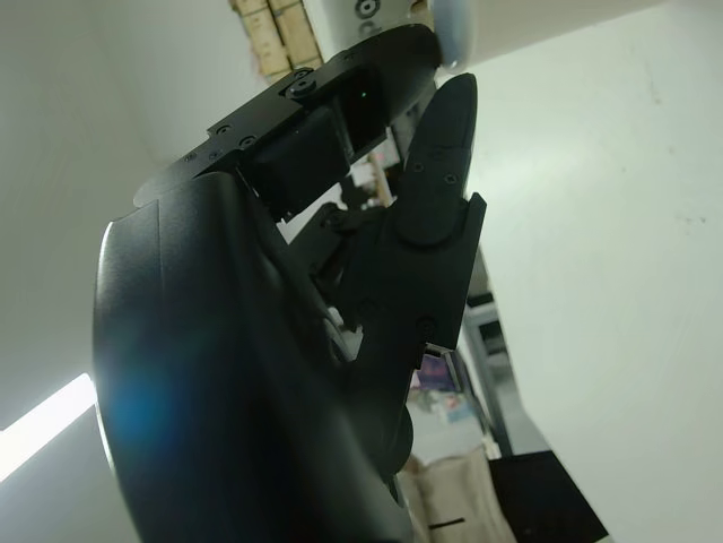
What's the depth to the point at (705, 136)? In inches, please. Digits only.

6.5

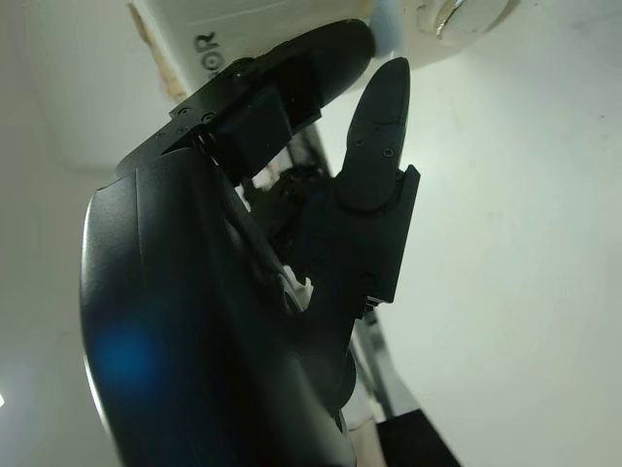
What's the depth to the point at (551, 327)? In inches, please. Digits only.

6.9

